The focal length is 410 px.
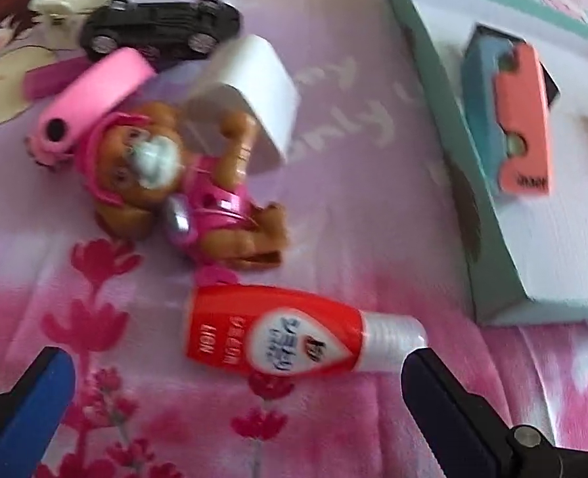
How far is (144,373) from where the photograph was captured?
116mm

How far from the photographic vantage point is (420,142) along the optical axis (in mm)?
180

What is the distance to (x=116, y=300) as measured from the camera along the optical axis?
0.126m

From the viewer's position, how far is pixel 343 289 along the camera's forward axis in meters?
0.140

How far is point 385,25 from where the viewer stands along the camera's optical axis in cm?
22.3

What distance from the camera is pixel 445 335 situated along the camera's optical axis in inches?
5.37

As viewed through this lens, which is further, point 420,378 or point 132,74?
point 132,74

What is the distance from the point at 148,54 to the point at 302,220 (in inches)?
3.79

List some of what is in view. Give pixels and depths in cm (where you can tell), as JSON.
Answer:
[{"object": "black toy car", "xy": [158, 25], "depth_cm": 15.1}, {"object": "pink band", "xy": [93, 102]}, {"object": "white charger", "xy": [251, 95], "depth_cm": 13.0}]

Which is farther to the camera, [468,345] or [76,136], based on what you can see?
[468,345]

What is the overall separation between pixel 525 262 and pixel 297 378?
0.110 m

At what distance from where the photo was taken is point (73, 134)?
0.114m

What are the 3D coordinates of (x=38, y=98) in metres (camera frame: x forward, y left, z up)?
(0.163, 0.125, 0.071)

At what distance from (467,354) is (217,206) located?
0.102 m

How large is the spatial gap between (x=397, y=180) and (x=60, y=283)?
0.139 metres

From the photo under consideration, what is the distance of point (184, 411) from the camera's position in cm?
11.2

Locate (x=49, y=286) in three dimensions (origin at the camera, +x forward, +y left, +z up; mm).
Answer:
(122, 85, -17)
